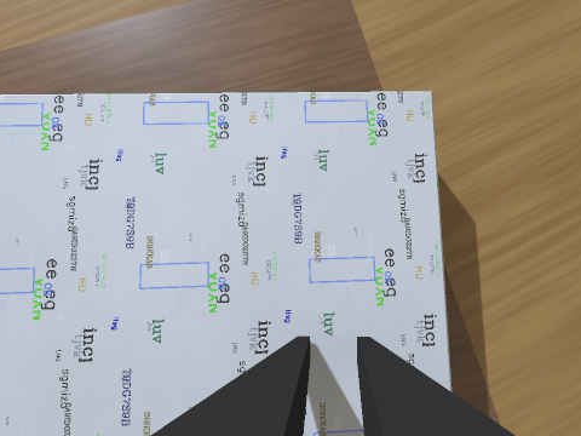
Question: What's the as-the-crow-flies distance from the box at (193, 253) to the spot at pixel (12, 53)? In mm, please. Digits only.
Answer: 131

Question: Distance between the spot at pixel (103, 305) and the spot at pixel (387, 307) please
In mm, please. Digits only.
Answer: 90

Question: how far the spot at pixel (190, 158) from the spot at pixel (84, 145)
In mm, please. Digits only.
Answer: 35

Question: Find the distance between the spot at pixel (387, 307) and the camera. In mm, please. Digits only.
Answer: 124

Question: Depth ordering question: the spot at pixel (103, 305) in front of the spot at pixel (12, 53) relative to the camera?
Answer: yep

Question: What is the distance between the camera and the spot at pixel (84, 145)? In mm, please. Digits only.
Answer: 134

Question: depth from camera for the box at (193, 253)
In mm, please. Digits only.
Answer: 129

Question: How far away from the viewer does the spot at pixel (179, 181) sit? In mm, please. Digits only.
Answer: 132

